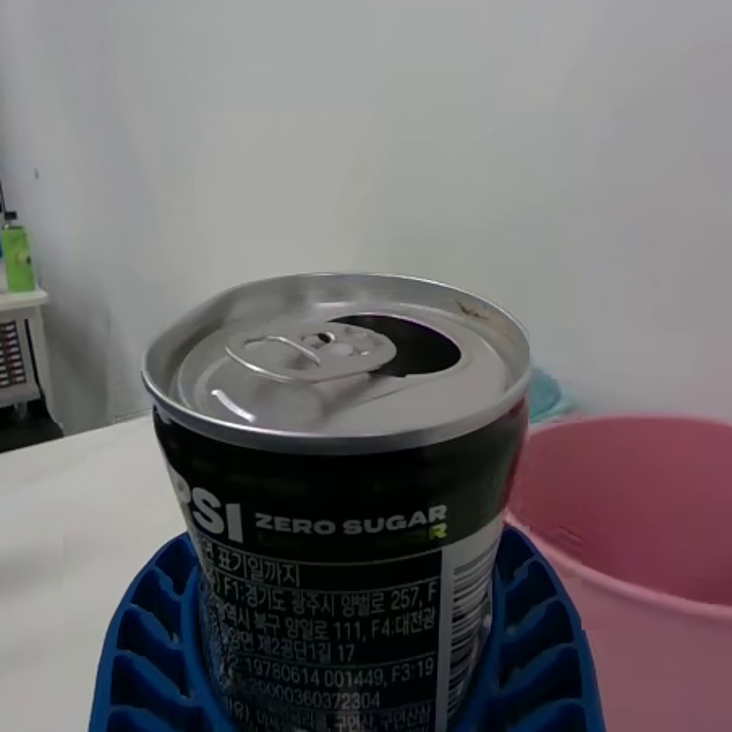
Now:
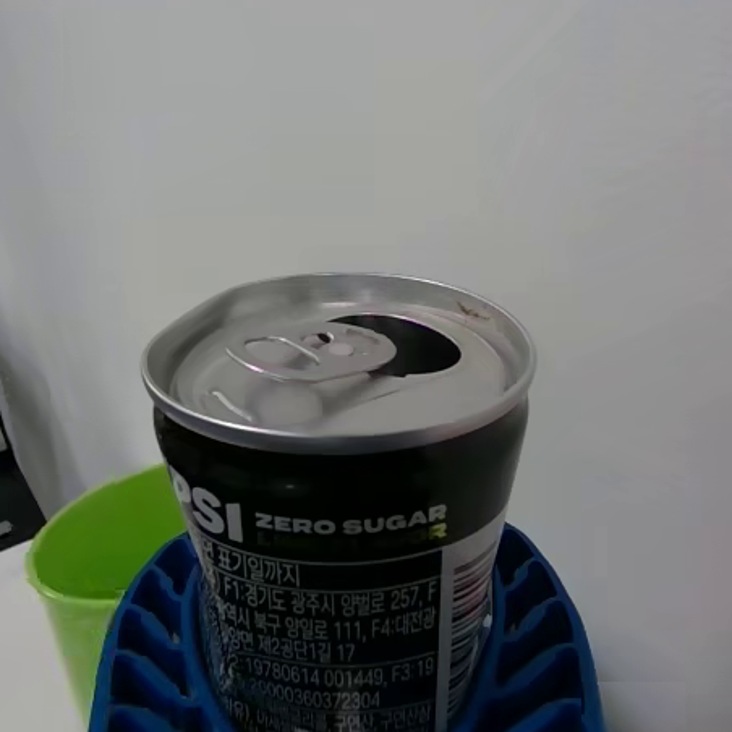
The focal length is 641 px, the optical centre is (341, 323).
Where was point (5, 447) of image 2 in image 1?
[39, 397]
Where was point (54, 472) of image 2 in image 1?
[101, 405]
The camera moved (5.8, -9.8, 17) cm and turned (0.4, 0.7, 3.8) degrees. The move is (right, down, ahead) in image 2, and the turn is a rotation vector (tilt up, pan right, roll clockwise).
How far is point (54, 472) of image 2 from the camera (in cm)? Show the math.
Same point in image 1: (101, 405)
Lens distortion: small
With the camera's turn undone = (101, 405) rotated by (-0.4, -0.7, -3.8) degrees = (98, 426)
Shift in y = 426 - 472 = -46 px
Pixels from centre = 426 - 323 = 103 px
Depth = (focal length · move down - pixels from centre · move ahead) / shift = (641 · (-9.8) - 103 · 17) / (-46) = (-6281.8 - 1751) / (-46) = -8032.8 / (-46) = 174.6 cm
